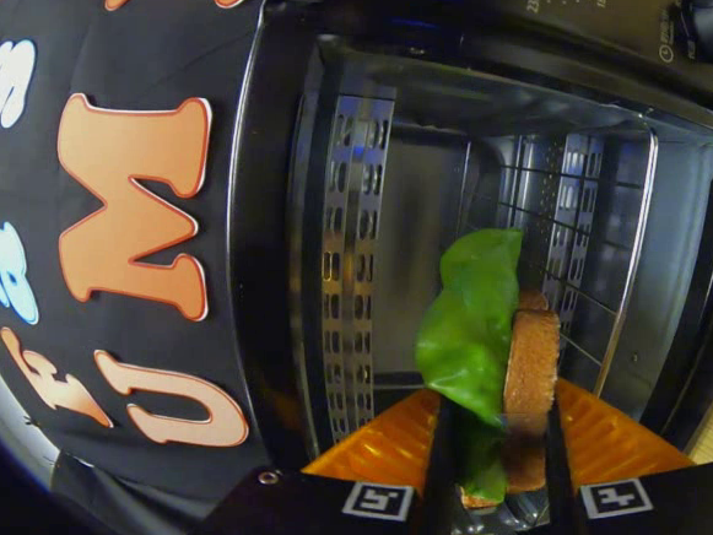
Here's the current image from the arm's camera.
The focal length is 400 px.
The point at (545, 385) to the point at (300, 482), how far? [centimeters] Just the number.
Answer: 7.7
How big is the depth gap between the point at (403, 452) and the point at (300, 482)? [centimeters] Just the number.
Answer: 2.1
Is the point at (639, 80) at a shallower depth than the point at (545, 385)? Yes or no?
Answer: Yes.
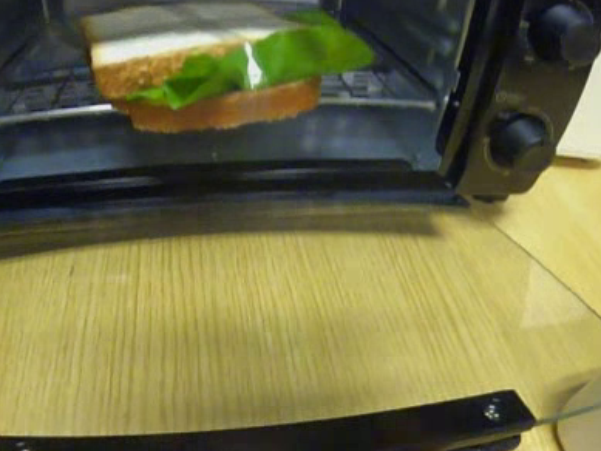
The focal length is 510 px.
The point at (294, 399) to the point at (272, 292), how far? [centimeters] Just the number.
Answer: 5.9
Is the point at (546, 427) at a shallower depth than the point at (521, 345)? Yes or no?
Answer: Yes.
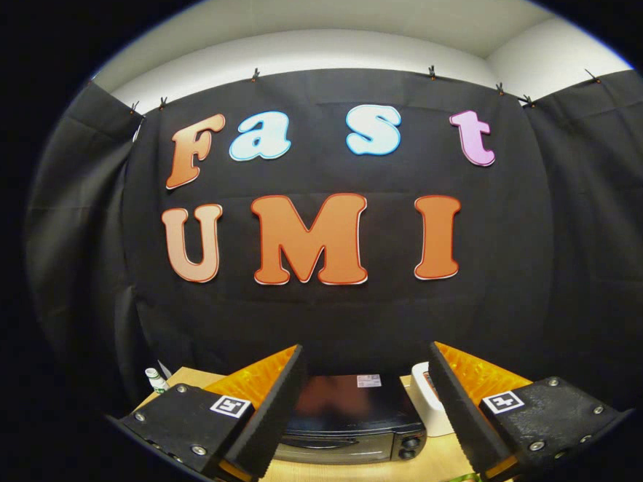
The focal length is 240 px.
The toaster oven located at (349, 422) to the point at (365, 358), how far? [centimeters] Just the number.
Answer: 43.8
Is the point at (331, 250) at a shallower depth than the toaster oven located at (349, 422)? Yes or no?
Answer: No.
